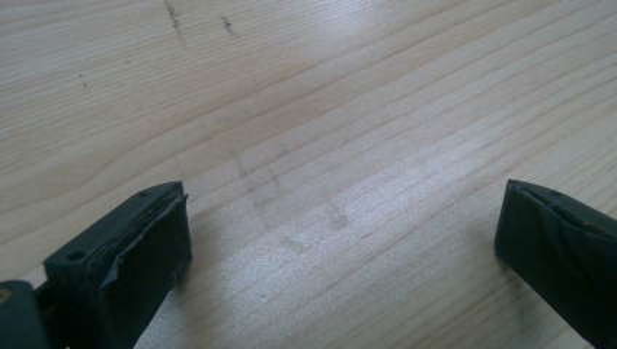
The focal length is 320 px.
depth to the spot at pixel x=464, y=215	0.10m
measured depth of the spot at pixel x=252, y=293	0.09m
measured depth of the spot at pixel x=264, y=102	0.12m
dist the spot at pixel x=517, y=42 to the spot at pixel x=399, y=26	0.05m
